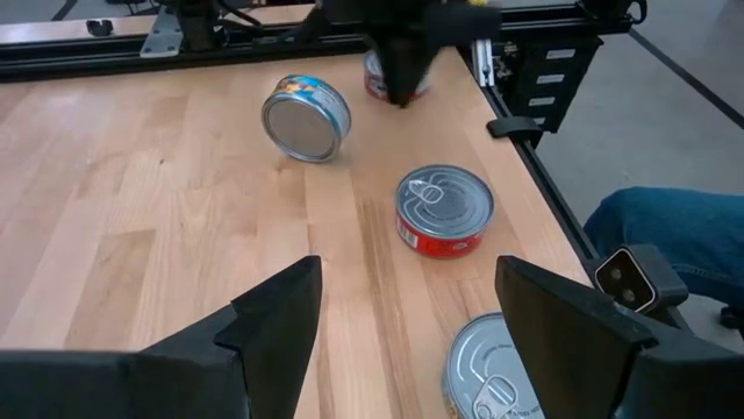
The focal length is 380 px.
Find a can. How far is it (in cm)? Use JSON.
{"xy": [306, 111], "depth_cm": 35.5}
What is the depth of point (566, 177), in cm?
155.2
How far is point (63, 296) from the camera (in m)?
0.307
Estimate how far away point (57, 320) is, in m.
0.294
